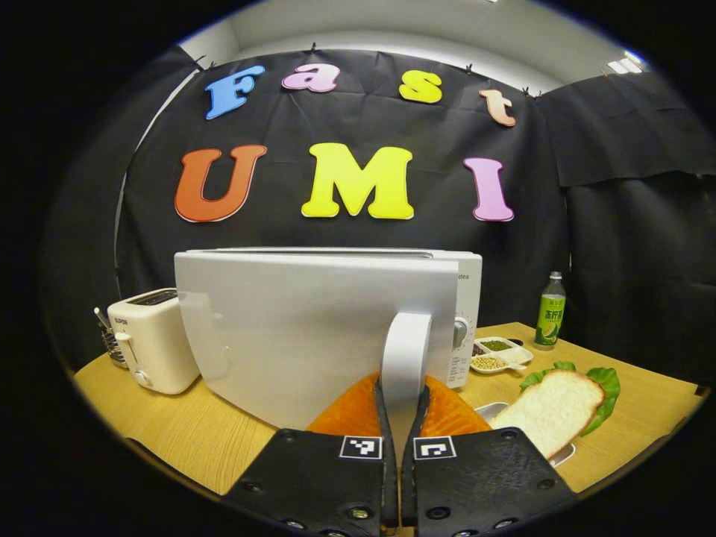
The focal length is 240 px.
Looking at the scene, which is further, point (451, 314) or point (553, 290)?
point (553, 290)

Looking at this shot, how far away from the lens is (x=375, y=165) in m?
0.689

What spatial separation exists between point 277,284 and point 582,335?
106.7 cm

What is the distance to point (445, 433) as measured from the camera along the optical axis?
68 millimetres

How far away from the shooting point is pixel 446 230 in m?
0.702

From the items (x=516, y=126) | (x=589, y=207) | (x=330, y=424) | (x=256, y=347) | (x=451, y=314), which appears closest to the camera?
(x=330, y=424)

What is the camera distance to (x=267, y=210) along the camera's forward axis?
0.645 m

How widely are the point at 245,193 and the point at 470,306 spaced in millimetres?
674

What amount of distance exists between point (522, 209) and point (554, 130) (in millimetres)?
577

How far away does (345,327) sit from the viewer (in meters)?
0.152

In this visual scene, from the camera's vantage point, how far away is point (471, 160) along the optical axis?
0.695m

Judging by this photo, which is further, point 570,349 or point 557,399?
point 570,349

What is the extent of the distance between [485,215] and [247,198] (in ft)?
2.510

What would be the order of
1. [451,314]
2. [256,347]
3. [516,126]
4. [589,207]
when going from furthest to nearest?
[516,126], [589,207], [256,347], [451,314]

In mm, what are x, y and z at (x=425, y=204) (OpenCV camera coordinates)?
(206, -230, 703)

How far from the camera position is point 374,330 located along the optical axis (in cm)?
14.6

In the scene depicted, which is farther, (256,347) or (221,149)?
(221,149)

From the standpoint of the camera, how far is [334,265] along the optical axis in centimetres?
15.0

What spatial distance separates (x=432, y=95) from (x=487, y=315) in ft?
3.264

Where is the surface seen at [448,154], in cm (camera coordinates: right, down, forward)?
(29.5, -45.8, 69.8)

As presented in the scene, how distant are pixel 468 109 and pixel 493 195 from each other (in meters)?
0.458

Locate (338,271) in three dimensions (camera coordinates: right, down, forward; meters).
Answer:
(-0.013, 0.002, 0.149)

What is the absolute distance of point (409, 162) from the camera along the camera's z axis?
70.0cm
